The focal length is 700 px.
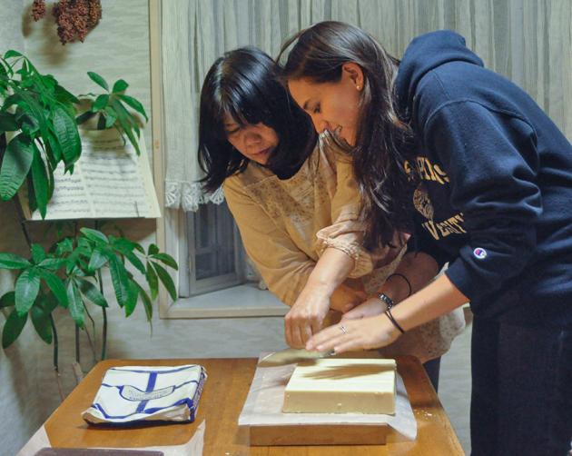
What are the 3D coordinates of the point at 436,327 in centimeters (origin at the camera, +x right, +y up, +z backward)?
(35, -23, -164)

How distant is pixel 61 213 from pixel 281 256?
3.85 feet

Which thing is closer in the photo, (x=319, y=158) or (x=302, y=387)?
(x=302, y=387)

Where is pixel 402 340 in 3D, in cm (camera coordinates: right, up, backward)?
(27, -26, -164)

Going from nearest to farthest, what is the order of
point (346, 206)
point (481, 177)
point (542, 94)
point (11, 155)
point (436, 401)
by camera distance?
1. point (481, 177)
2. point (436, 401)
3. point (346, 206)
4. point (11, 155)
5. point (542, 94)

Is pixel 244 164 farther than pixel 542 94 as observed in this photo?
No

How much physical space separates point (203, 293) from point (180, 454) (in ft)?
6.09

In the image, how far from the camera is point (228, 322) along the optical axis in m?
2.75

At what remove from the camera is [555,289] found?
1.15 metres

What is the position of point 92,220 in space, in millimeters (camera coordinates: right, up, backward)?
(-749, 30, -2711)

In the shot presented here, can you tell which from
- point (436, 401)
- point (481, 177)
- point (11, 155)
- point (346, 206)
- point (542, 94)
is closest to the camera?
point (481, 177)

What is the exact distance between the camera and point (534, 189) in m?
1.09

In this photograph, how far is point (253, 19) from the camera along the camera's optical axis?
2682mm

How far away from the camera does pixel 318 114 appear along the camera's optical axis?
4.30ft

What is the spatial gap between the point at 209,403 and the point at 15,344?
5.10ft

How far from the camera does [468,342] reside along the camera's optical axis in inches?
108

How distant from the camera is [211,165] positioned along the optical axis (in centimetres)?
165

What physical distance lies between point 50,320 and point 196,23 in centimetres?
123

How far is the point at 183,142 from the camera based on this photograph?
8.85 ft

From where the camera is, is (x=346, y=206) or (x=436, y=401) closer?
(x=436, y=401)

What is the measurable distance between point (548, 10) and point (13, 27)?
6.58 ft

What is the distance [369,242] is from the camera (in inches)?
59.6

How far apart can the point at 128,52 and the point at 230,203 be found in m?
1.21
